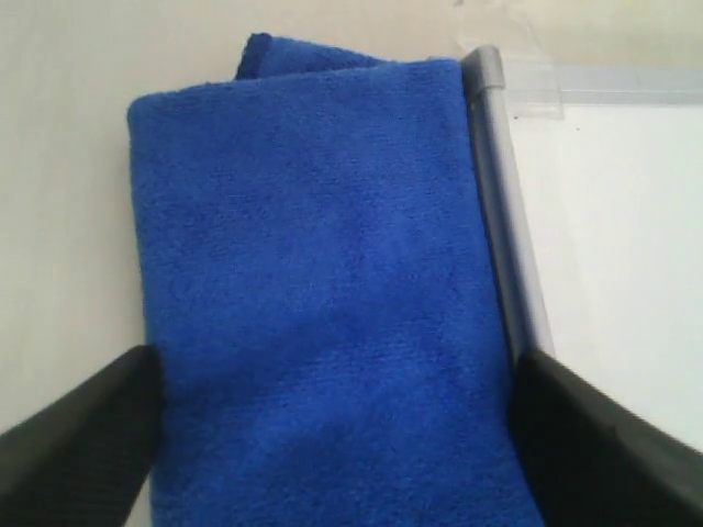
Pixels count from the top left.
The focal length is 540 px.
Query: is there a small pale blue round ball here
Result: No
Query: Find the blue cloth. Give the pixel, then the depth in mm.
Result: (320, 276), 118mm
